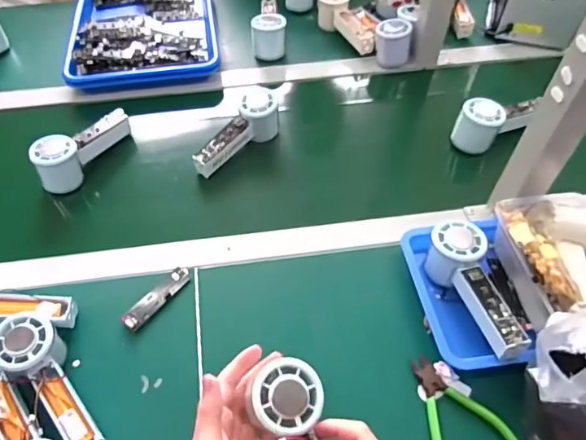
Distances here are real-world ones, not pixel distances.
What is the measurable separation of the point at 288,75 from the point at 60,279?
0.530 m

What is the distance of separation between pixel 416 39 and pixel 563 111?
0.368m

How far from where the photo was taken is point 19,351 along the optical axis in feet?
1.475

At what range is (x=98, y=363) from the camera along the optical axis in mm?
492

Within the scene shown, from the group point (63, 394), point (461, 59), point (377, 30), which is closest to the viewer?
point (63, 394)

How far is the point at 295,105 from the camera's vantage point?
1377mm

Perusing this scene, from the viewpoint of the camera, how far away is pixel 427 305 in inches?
20.63

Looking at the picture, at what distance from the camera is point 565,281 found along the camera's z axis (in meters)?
0.473

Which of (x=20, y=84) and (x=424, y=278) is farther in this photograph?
(x=20, y=84)

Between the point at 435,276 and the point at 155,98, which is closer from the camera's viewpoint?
the point at 435,276

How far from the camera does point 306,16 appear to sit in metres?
0.909

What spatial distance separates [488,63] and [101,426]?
2.839 feet

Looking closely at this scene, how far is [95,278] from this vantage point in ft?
1.742

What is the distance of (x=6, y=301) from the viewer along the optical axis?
499 mm

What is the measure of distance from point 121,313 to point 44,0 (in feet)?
3.101

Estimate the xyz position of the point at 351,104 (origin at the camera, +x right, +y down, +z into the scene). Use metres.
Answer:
(0.171, -0.341, 1.423)

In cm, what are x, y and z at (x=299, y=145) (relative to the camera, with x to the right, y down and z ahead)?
(1.7, -21.7, 139.3)

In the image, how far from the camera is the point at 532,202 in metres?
0.561

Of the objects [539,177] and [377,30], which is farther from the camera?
[377,30]

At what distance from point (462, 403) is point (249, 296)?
0.260m

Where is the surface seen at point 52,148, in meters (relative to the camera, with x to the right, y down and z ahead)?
(-0.317, -0.094, 0.616)

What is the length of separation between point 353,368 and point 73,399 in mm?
305

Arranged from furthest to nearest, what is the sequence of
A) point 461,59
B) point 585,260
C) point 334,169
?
point 334,169, point 461,59, point 585,260
